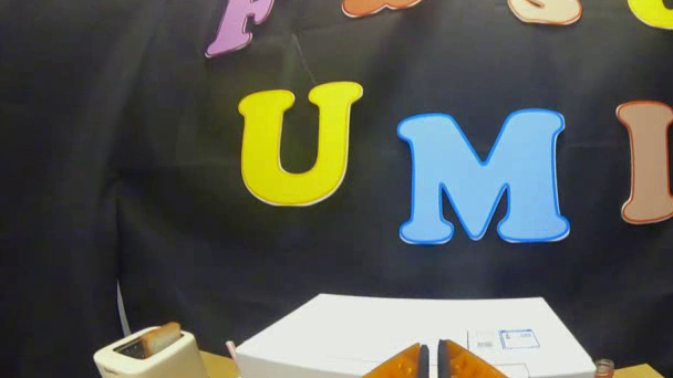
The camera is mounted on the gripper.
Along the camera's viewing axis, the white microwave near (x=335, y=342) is 40 cm out.
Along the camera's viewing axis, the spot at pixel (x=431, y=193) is 67 cm out.
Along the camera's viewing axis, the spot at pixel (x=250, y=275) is 80 cm out.
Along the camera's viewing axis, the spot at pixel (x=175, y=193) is 88 cm out.
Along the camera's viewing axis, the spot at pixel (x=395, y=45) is 73 cm out.
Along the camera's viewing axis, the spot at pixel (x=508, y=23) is 64 cm out.
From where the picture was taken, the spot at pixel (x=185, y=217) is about 87 cm away.
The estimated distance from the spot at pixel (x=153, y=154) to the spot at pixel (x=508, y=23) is 96 cm.
